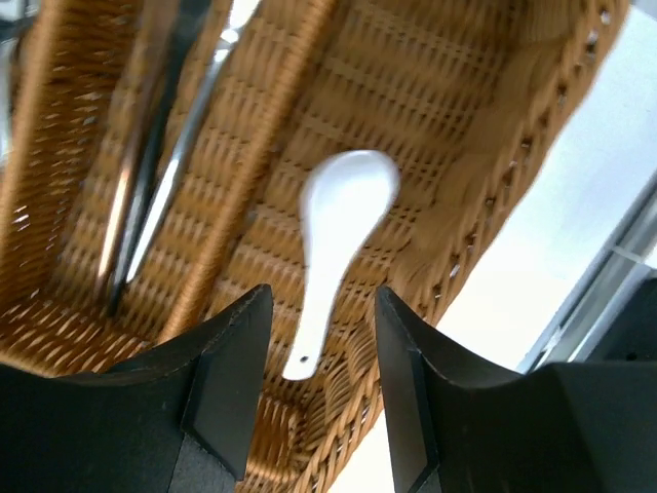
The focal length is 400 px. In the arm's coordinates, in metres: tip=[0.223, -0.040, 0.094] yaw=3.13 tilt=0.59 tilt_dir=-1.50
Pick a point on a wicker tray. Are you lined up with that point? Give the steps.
Wicker tray: at (464, 89)
Going straight down, the gripper lands at: (333, 247)
Gap right in the image ≈ 0.064 m
Gap up in the image ≈ 0.078 m
Image right, in the arm's axes = (cos(yaw), sin(yaw)) = (cos(3.13), sin(3.13)) = (-1.000, 0.012)
Image up, in the arm's axes = (-sin(yaw), cos(yaw)) = (-0.012, -1.000)
Move = gap right × image right + gap up × image up = 0.064 × (-1.000, 0.012) + 0.078 × (-0.012, -1.000) = (-0.065, -0.077) m
Goal = tip + move = (0.223, -0.040) + (-0.065, -0.077) = (0.158, -0.117) m
Distance to move = √((-0.065)² + (-0.077)²) = 0.101 m
Lined up (within 0.02 m)? 0.101 ≥ 0.02, so no
